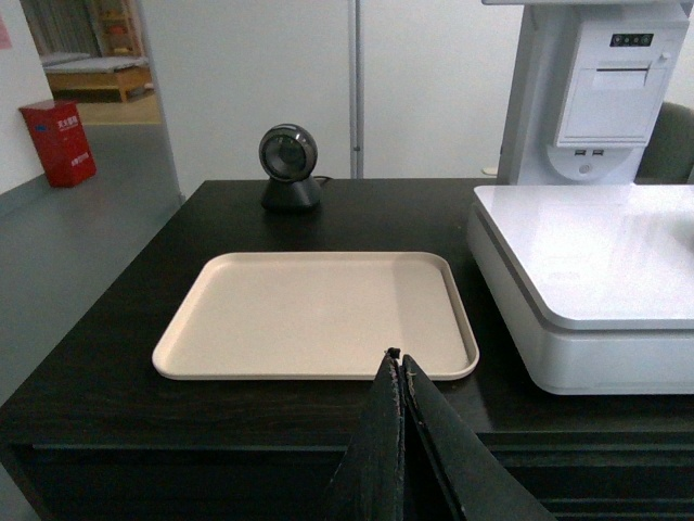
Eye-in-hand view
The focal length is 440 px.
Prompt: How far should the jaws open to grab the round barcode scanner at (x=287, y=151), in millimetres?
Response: 81 millimetres.

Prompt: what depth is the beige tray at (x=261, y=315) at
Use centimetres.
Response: 47.6 centimetres.

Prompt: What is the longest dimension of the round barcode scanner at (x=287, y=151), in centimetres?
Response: 13.5 centimetres.

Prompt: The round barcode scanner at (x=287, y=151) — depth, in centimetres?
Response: 68.6 centimetres.

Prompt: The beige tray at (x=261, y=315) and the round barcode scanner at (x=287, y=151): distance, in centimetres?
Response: 31.7 centimetres.

